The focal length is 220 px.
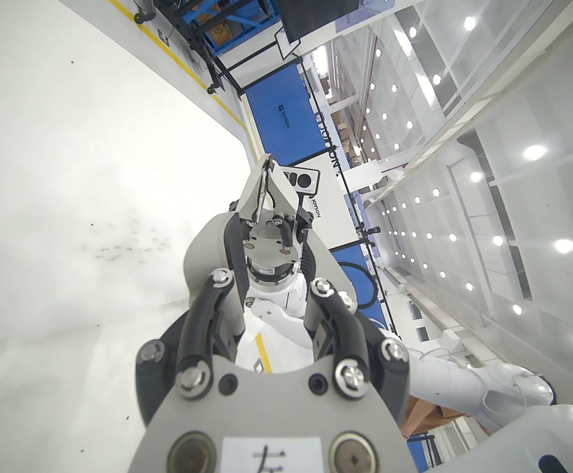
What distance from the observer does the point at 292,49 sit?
261.9 centimetres

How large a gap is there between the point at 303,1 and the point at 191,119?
244.7cm

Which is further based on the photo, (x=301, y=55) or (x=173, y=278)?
(x=301, y=55)

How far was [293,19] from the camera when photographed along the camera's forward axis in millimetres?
2041

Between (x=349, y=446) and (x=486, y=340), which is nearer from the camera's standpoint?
(x=349, y=446)

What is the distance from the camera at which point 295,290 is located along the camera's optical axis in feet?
0.980

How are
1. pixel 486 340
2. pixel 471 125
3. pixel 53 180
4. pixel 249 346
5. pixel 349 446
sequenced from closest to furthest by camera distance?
pixel 349 446
pixel 53 180
pixel 249 346
pixel 471 125
pixel 486 340

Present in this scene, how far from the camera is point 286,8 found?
1.918m

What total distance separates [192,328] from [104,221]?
0.814ft

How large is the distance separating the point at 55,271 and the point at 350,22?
13.496ft

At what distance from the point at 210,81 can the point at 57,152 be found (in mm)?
2979

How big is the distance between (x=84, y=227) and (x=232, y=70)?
3434 mm

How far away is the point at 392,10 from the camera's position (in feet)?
8.895

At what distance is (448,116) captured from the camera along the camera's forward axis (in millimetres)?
3898

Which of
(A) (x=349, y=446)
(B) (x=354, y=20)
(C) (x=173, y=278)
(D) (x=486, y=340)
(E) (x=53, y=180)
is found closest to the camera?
(A) (x=349, y=446)

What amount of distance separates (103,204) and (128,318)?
136 millimetres

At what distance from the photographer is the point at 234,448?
0.155 feet

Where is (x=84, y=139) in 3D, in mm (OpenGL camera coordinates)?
(-232, 117, -241)

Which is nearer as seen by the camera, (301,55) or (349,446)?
(349,446)

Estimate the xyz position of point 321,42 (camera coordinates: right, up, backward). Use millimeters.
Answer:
(615, 2769, -2916)

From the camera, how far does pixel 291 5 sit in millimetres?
1886

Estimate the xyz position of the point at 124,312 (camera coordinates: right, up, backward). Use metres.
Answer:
(-0.175, -0.086, -0.237)

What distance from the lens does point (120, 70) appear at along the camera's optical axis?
32.0cm
